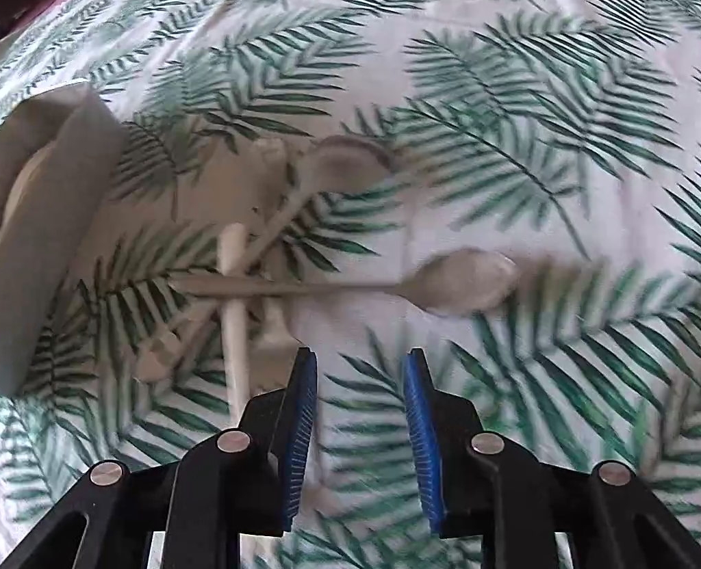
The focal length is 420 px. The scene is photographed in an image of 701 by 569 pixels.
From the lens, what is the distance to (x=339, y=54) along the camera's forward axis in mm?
249

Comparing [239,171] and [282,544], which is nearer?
[282,544]

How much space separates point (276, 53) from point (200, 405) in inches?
9.29

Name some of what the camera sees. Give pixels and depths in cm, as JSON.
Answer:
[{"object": "metal spoon", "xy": [459, 280], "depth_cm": 16.8}, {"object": "white plastic fork", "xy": [235, 310], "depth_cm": 17.5}]

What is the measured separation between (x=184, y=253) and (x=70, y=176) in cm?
9.7

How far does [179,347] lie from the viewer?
0.594 ft

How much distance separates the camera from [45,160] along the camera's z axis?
187mm

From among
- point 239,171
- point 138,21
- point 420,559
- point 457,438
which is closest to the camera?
point 457,438

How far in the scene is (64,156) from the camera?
7.82 inches

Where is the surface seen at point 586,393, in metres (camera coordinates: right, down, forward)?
(0.089, 0.043, 0.139)

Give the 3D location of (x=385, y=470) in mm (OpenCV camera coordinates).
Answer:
(13, 69, 144)

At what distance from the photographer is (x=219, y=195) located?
0.703ft

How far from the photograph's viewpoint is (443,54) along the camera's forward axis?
23.2 centimetres

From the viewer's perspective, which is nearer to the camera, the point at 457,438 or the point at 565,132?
the point at 457,438

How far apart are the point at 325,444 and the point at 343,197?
0.368 feet

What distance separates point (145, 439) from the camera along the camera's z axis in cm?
16.5

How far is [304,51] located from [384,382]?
0.226 meters

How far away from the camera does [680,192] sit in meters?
0.163
